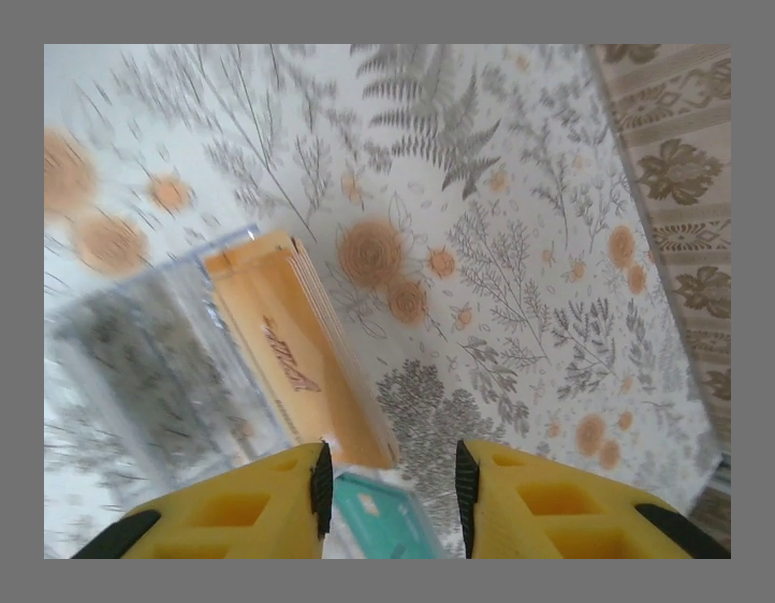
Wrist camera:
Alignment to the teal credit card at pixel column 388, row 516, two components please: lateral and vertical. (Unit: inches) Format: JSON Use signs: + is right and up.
{"right_in": -0.1, "up_in": -3.1}
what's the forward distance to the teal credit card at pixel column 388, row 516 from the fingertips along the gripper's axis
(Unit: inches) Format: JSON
{"result_in": 1.9}
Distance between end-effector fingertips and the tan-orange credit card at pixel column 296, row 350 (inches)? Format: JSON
{"result_in": 2.6}
